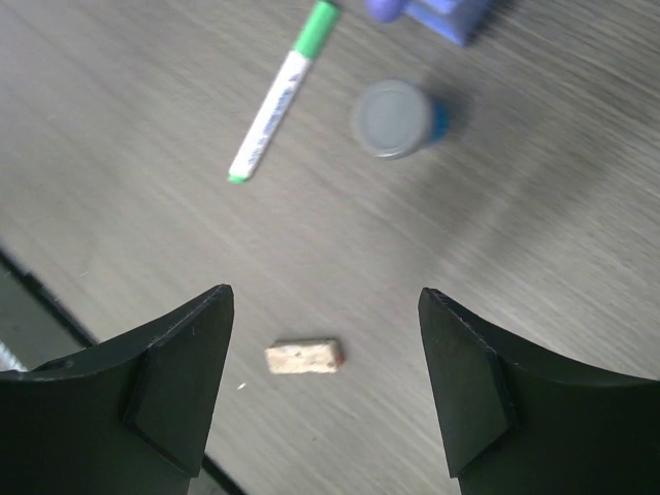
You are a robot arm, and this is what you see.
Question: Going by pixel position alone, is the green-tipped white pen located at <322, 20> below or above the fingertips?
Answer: above

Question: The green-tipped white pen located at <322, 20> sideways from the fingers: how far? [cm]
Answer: left 0.3 centimeters

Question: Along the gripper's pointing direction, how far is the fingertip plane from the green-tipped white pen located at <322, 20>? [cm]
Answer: 15.8 centimeters

